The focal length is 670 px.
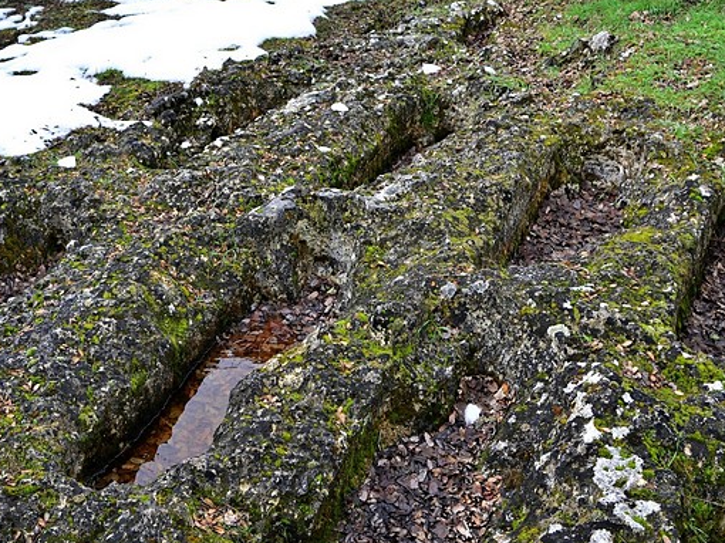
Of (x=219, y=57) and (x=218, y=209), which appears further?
(x=219, y=57)

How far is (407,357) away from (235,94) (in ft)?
18.8

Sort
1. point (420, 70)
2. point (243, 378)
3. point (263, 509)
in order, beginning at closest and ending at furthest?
point (263, 509) < point (243, 378) < point (420, 70)

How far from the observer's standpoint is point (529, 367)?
5227 mm

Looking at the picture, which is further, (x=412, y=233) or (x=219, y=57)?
(x=219, y=57)

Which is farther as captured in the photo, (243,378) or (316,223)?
(316,223)

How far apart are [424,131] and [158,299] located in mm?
4759

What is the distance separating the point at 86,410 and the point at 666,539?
3817 mm

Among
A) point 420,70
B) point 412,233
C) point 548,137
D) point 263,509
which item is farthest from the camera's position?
point 420,70

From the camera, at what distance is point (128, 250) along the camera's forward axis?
631cm

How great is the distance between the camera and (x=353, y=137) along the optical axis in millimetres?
8126

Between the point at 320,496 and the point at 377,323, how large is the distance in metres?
1.51

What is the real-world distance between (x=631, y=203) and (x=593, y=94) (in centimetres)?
234

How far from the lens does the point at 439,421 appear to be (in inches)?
204

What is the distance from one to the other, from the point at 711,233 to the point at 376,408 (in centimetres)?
415

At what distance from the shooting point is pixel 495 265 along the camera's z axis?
6315 millimetres

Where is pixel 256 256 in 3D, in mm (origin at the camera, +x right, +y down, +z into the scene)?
(-1041, -150, 6504)

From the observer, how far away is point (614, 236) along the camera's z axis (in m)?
6.62

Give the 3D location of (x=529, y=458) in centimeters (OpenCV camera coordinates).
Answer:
(107, 120, 463)

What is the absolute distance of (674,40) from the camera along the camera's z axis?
10033 mm

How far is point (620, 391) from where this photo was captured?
4.67 m

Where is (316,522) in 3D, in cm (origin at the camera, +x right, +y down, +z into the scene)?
(-30, 156, 436)

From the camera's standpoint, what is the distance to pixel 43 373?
500 cm
